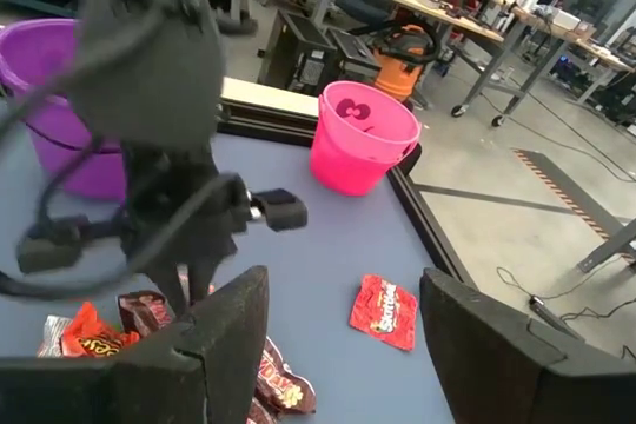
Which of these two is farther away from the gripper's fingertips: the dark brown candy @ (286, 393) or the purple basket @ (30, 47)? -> the purple basket
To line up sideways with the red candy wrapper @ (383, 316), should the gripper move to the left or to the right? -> right
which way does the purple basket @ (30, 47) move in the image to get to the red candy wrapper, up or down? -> down
